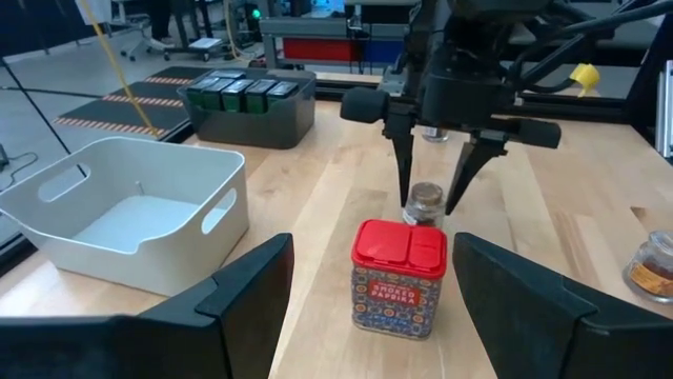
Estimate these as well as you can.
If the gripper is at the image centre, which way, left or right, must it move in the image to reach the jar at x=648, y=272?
Right.
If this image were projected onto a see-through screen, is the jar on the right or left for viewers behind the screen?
Left.
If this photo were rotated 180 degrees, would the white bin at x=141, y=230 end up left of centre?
No.
